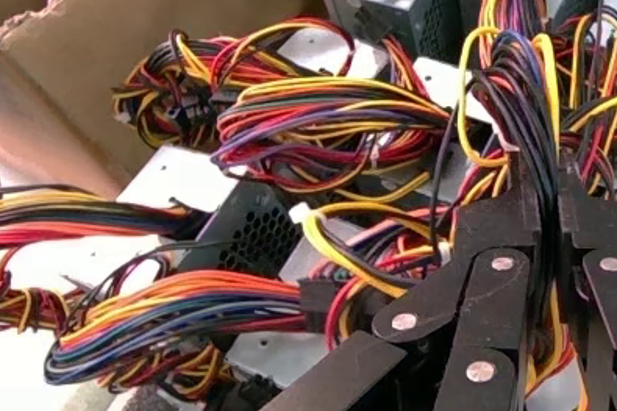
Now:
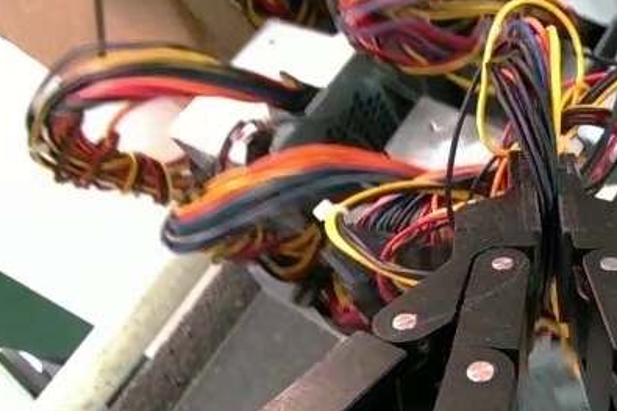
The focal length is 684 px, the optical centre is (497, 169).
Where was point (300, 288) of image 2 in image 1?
[205, 407]
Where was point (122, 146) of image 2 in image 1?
[15, 284]
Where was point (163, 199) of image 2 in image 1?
[62, 331]
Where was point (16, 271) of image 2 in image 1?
out of view
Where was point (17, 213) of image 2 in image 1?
out of view
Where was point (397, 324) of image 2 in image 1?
on the gripper
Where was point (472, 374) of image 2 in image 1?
on the gripper
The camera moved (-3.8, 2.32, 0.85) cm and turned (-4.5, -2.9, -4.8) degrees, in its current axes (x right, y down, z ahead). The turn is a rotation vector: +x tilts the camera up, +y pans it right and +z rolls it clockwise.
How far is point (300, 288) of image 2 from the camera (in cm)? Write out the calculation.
Match in image 1: (205, 407)
Lens distortion: small
Without the rotation = (205, 407) rotated by (4.5, 2.9, 4.8) degrees = (235, 322)
Shift in x = 235 − 300 = -65 px
Pixels from centre = 235 − 497 = -262 px
Depth = (focal length × move right − pixels from centre × move ahead) ÷ shift = (684 × (-3.8) − (-262) × 0.85) ÷ (-65) = (-2599.2 − (-222.7)) ÷ (-65) = -2376.5 ÷ (-65) = 36.6 cm
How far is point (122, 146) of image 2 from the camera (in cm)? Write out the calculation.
Match in image 1: (15, 284)
Lens distortion: small
Without the rotation = (15, 284) rotated by (4.5, 2.9, 4.8) degrees = (63, 189)
Shift in x = 63 − 122 = -59 px
Pixels from centre = 63 − 497 = -434 px
Depth = (focal length × move right − pixels from centre × move ahead) ÷ shift = (684 × (-3.8) − (-434) × 0.85) ÷ (-59) = (-2599.2 − (-368.9)) ÷ (-59) = -2230.3 ÷ (-59) = 37.8 cm
